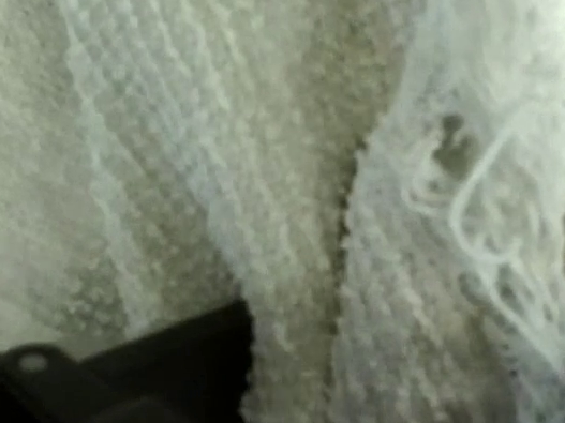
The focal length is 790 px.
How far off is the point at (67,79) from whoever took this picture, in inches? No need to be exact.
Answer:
approx. 5 in
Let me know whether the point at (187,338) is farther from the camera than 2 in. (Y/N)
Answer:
Y
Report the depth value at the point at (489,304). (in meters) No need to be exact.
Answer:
approx. 0.12 m
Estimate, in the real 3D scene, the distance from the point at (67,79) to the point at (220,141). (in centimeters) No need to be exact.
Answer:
approx. 3 cm
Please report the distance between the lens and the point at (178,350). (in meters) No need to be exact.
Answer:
approx. 0.12 m
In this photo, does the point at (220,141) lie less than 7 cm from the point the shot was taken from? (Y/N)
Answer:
N
